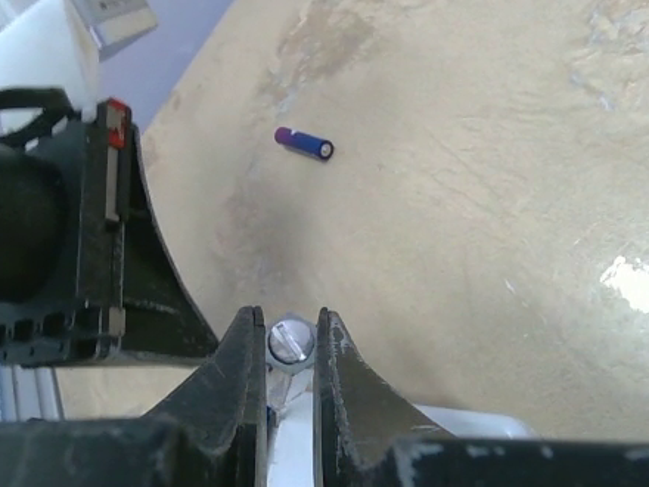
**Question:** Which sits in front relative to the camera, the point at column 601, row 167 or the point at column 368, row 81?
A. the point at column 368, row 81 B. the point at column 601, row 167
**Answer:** B

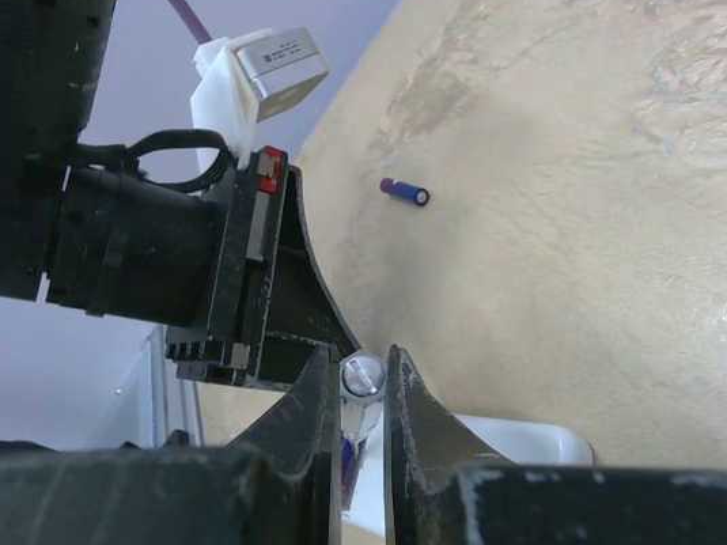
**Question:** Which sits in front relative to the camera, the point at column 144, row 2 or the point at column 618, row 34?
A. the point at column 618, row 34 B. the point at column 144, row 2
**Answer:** A

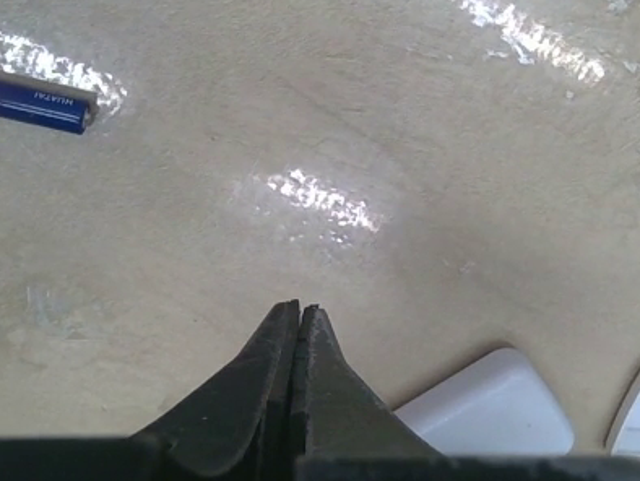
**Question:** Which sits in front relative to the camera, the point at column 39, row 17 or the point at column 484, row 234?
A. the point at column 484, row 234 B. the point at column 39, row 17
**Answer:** B

